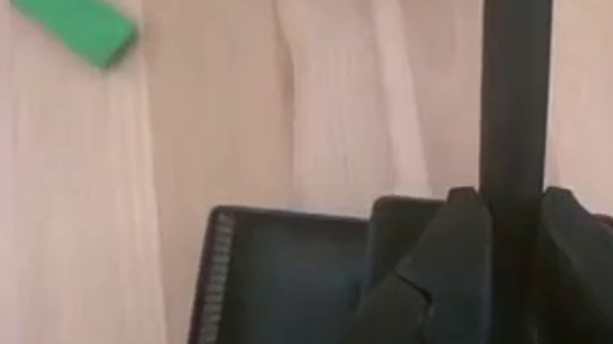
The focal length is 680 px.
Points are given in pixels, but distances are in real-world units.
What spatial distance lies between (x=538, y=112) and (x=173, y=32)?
18.7 cm

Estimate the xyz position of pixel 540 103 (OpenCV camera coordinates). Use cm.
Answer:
(3.4, -1.0, 9.5)

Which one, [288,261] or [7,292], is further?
[7,292]

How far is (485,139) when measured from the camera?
0.10m

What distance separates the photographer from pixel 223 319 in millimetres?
210

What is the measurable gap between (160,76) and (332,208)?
0.08 metres

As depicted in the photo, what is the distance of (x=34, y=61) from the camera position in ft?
0.86

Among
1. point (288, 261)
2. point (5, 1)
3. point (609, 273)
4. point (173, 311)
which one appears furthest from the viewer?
point (5, 1)

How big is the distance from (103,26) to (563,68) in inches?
6.49

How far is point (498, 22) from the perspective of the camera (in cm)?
9.1

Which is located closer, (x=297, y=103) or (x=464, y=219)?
(x=464, y=219)

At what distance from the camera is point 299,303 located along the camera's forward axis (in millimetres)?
223

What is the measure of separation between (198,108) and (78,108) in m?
0.04

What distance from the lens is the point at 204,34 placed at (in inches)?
10.11

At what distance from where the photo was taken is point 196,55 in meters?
0.26

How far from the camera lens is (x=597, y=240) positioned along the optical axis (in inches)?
3.34

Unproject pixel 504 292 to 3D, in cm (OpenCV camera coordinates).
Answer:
(3.0, 1.9, 10.3)
